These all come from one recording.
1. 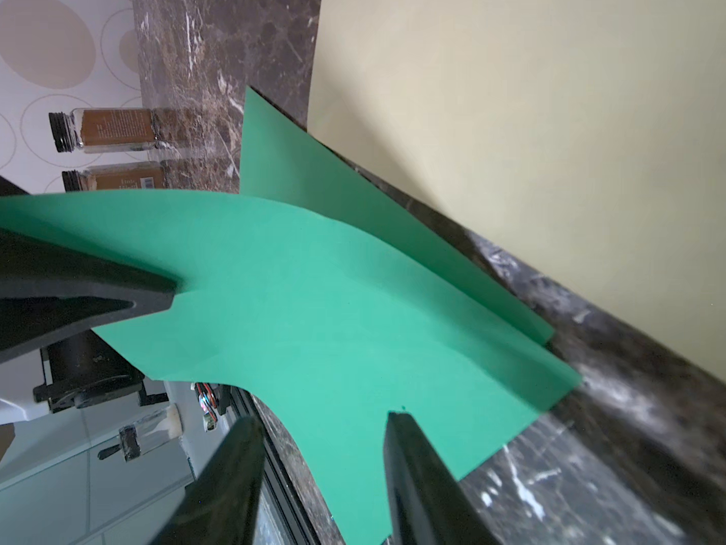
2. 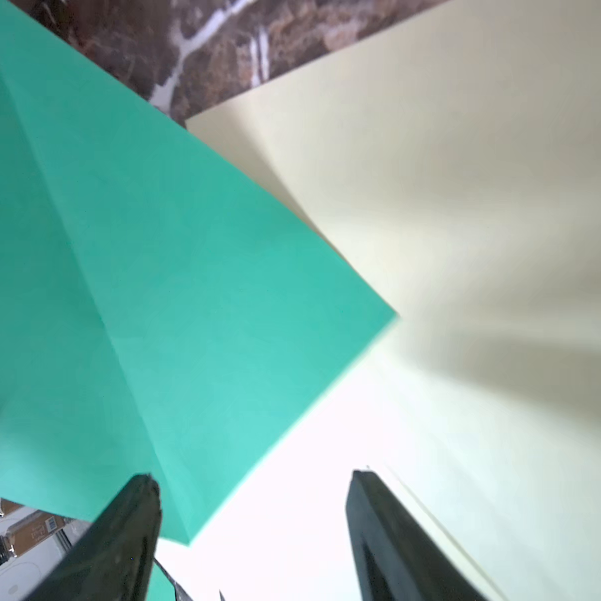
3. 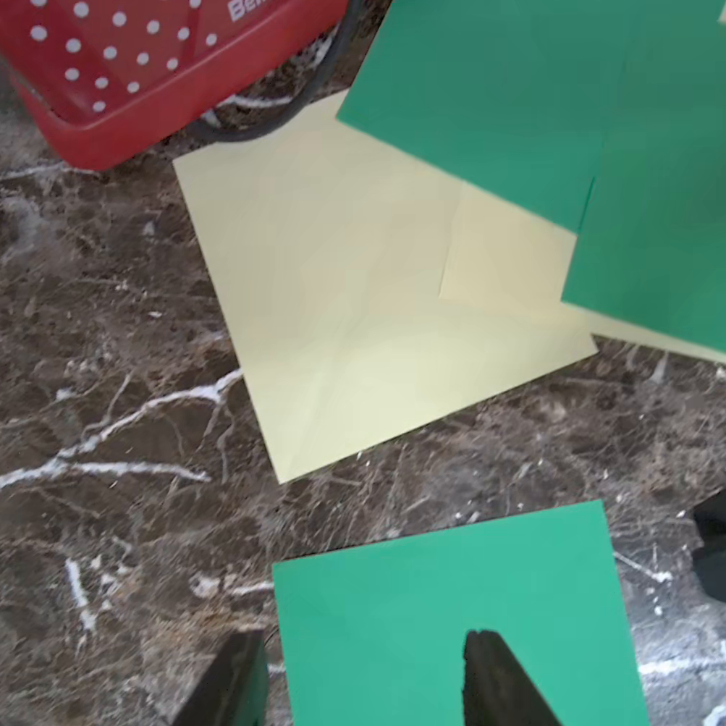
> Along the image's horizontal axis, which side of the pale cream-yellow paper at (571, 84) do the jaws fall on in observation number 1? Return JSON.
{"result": "left"}
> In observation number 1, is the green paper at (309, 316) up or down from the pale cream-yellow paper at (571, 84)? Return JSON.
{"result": "down"}
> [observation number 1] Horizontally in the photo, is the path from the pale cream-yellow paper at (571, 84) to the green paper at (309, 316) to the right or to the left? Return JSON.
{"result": "left"}
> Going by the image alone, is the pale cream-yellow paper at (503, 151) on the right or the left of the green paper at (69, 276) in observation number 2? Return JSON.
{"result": "right"}
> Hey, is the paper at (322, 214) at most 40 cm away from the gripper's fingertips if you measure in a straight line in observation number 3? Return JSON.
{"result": true}
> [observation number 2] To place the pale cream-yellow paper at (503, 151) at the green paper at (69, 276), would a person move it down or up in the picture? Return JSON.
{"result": "down"}
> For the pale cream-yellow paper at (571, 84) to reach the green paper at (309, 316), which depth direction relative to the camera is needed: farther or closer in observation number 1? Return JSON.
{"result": "farther"}
